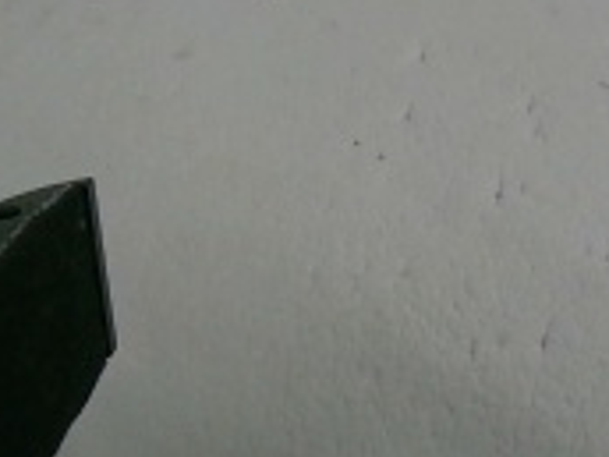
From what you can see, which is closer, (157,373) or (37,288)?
(37,288)

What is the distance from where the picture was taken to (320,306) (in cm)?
14.5

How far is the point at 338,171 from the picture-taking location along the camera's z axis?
0.531 ft

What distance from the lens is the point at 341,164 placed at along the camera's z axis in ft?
0.535

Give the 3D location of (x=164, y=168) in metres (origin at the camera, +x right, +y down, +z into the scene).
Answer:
(-0.029, -0.013, 0.163)

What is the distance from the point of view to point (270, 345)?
14.1 centimetres

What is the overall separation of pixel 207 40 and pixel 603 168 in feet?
0.315

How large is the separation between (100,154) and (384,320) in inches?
2.73

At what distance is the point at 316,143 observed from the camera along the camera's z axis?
0.166 m

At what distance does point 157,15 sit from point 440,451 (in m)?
0.121

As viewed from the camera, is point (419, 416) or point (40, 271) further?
point (419, 416)

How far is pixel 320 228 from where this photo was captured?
154mm

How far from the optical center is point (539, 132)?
0.167 m

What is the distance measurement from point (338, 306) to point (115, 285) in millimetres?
42

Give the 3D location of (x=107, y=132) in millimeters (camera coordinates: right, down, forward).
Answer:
(-42, -21, 168)

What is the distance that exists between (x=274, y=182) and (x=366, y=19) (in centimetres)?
5.4

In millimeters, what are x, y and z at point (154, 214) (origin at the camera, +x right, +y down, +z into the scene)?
(-29, -3, 157)

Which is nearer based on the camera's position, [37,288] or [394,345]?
[37,288]

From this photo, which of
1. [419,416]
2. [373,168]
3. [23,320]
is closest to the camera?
[23,320]

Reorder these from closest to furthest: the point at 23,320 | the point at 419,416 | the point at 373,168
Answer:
the point at 23,320 < the point at 419,416 < the point at 373,168

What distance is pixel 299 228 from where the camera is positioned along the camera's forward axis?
154 mm

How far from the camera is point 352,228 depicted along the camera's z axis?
0.154 m

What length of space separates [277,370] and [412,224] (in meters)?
0.040
